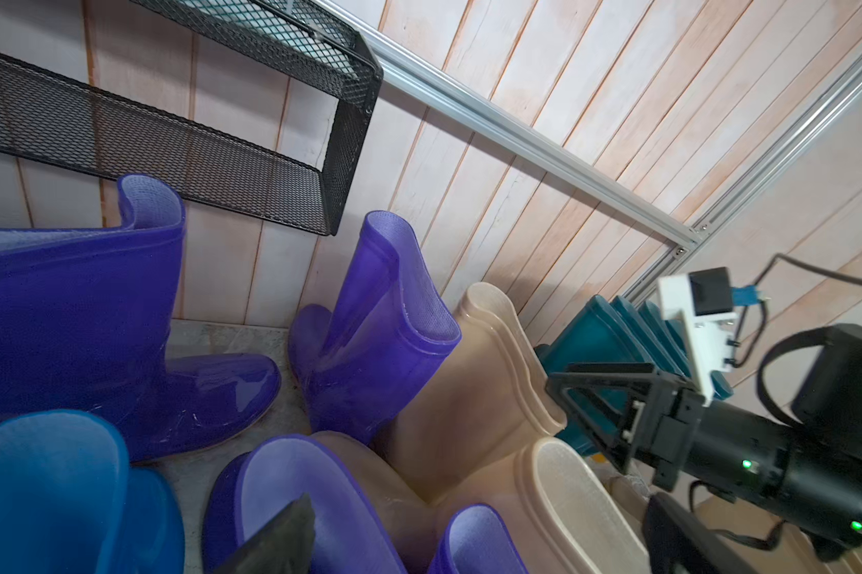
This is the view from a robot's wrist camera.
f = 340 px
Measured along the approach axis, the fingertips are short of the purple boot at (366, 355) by 18.7 cm.
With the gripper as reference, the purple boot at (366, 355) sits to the left.
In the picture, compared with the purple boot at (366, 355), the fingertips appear lower.
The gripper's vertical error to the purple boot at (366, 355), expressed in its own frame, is 7.5 cm down.
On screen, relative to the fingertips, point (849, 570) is lower.
